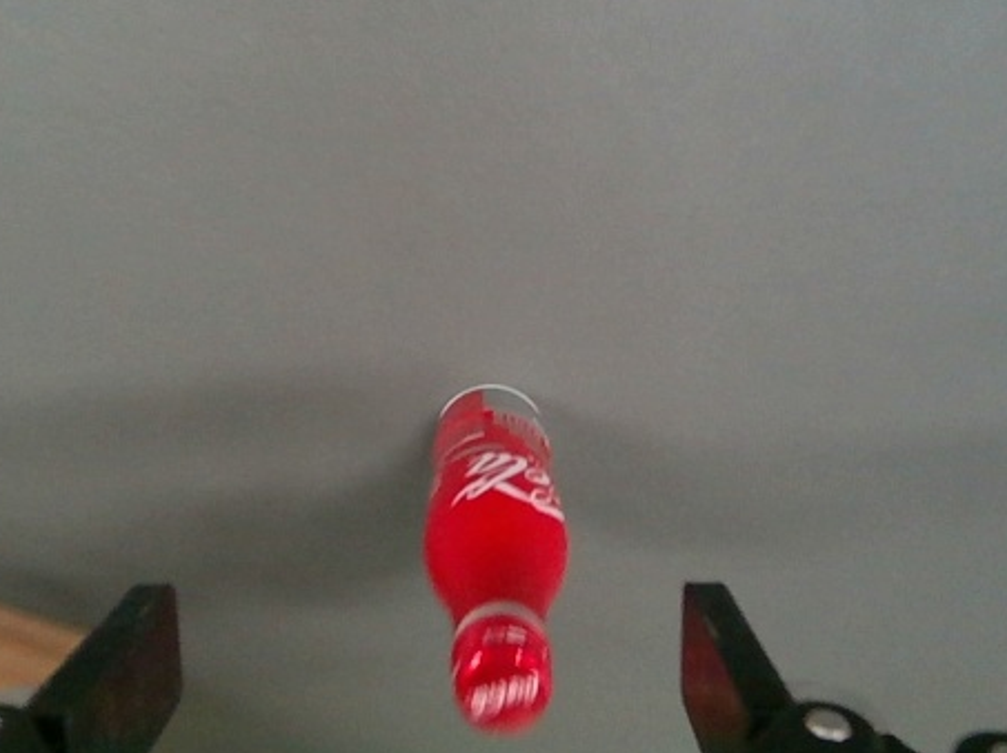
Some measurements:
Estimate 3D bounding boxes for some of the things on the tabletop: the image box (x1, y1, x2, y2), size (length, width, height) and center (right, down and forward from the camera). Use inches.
1. red soda bottle: [425, 386, 567, 733]; [1.7, 1.4, 7.6]; [-0.2, 1.8, 12.6] in

